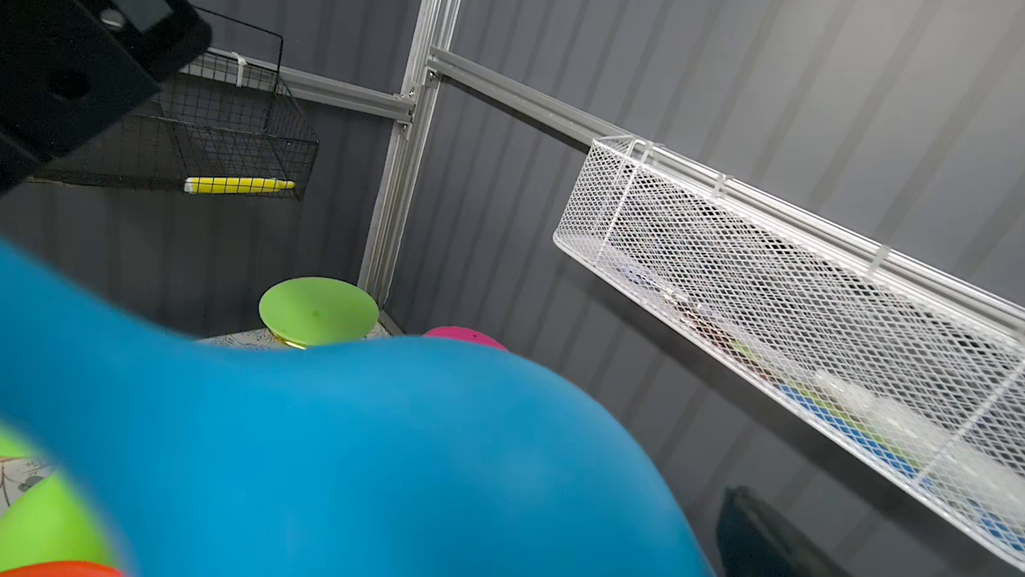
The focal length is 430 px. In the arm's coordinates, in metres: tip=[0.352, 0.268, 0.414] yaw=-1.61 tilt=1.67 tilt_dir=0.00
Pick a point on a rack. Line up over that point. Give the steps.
Rack: at (1000, 432)
Where the gripper would land: (505, 511)
Offset right in the picture ≈ 0.306 m
Offset up in the picture ≈ 0.133 m
Picture right, in the arm's axes = (cos(yaw), sin(yaw)) = (cos(-1.61), sin(-1.61)) = (-0.039, -0.999)
Picture up, in the arm's axes = (-sin(yaw), cos(yaw)) = (0.999, -0.039)
Move = offset right × picture right + offset up × picture up = 0.306 × (-0.039, -0.999) + 0.133 × (0.999, -0.039) = (0.121, -0.311) m
New position = tip + move = (0.352, 0.268) + (0.121, -0.311) = (0.473, -0.043) m
Distance to move = √(0.121² + (-0.311)²) = 0.334 m
Already lined up (within 0.02 m)? 0.334 ≥ 0.02, so no
